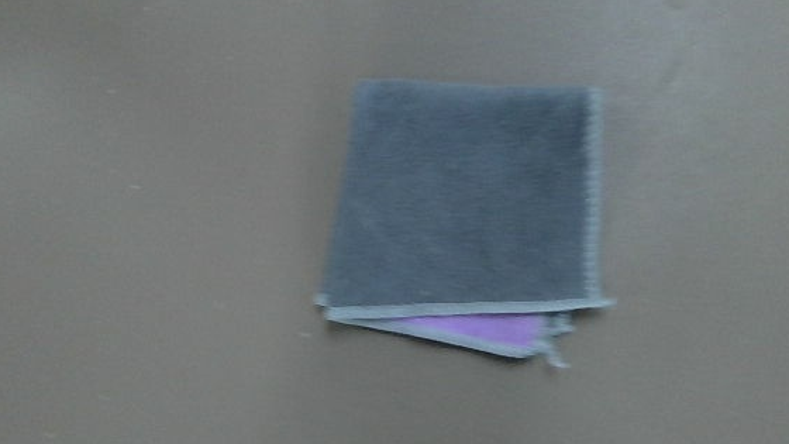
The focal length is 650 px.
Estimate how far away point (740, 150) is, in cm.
32.4
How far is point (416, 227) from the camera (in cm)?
34.3
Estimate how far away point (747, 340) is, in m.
0.308
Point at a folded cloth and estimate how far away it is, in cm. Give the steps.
Pixel: (464, 212)
Edge pixels: (341, 184), (599, 234)
Size in pixels = sqrt((599 - 341)^2 + (234 - 184)^2) = 263 px
True size ≈ 13.9 cm
Depth = focal length * true size / size in pixels = 650 * 13.9 / 263 = 34.4 cm
